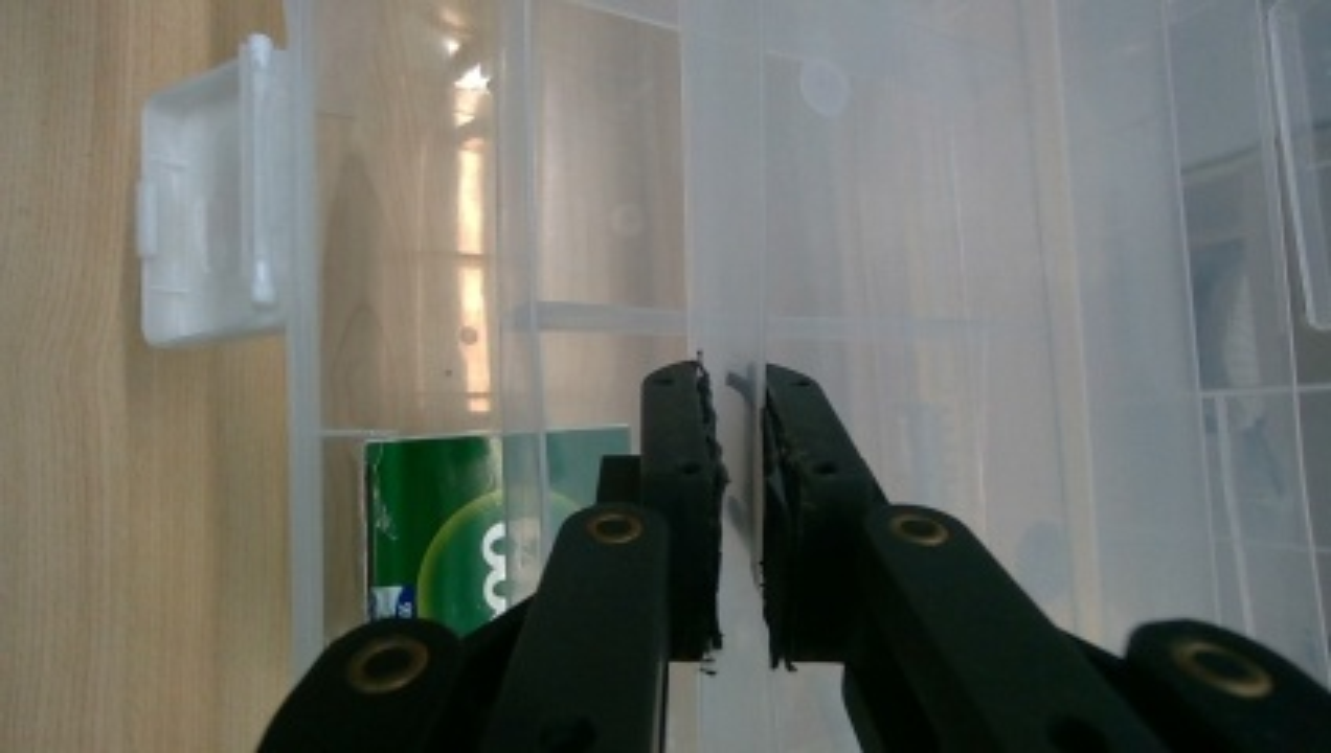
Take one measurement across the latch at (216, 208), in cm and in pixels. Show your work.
True size ~ 6.8 cm
Edges: (216, 70), (216, 337)
Apparent size = 337 - 70 = 267 px
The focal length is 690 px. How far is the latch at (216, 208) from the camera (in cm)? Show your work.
Depth = focal length * true size / apparent size = 690 * 6.8 / 267 = 17.6 cm
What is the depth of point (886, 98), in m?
0.215
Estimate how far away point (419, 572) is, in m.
0.174
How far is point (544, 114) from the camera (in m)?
0.274
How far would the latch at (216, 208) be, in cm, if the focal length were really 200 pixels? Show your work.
Depth = focal length * true size / apparent size = 200 * 6.8 / 267 = 5.1 cm
